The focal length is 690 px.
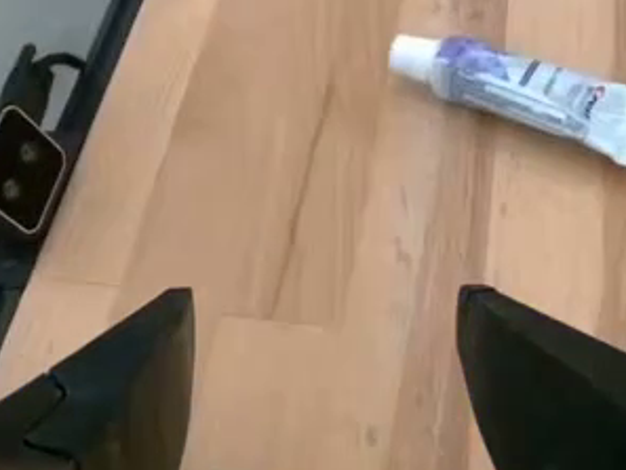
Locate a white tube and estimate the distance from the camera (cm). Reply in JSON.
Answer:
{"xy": [532, 89], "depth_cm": 25.4}

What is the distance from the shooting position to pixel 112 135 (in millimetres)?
311

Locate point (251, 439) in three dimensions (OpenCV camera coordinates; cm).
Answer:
(-2.1, 6.9, 23.5)

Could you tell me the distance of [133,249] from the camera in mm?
280

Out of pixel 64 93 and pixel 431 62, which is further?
pixel 64 93

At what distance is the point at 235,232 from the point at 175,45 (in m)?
0.115

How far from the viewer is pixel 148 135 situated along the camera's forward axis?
0.306 m

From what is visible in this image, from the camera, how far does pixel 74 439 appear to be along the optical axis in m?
0.059

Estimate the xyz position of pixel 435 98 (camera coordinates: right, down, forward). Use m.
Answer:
(0.050, -0.057, 0.283)

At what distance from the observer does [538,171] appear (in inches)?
10.19

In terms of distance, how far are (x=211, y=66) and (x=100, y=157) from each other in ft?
0.223

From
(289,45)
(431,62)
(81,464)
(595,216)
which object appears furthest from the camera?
(289,45)

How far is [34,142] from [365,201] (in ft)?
0.461

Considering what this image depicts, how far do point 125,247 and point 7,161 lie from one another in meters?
0.059

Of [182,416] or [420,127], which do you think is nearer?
[182,416]

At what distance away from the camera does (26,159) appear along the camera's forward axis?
274 mm

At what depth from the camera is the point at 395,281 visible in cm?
25.1

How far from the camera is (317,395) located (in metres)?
0.238
